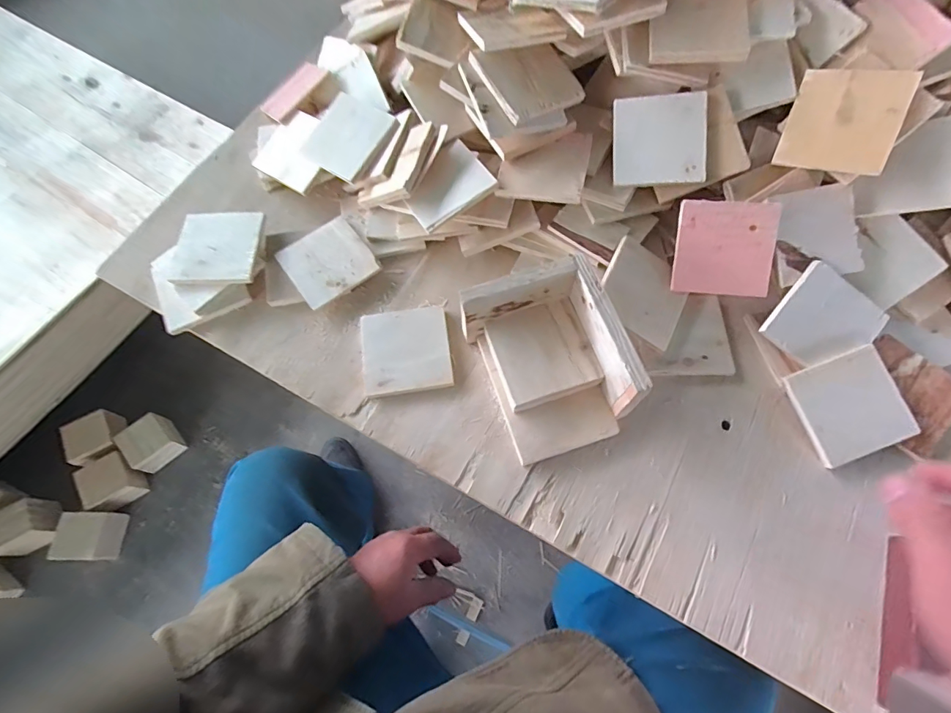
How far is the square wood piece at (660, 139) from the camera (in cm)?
49.5
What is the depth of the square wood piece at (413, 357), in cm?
49.8
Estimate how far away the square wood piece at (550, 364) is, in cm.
46.2
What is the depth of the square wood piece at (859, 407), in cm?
44.5
